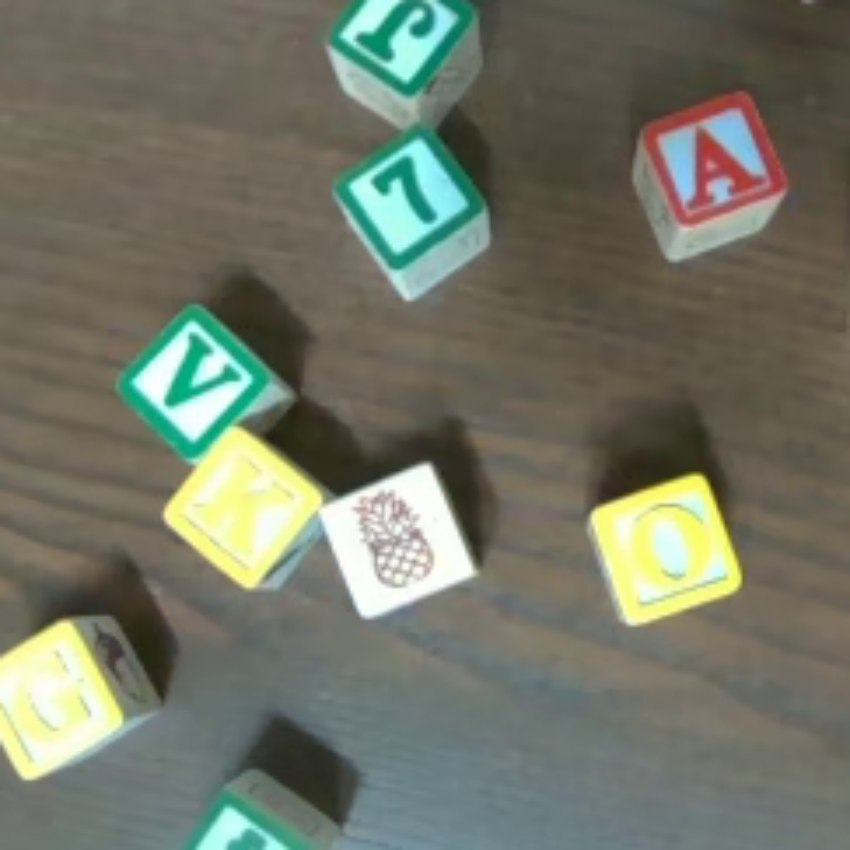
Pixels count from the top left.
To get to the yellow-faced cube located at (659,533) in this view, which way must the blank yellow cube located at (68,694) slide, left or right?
Right
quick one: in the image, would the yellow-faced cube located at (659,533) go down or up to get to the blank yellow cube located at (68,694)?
Down
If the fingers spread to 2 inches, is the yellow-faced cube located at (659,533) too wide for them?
No
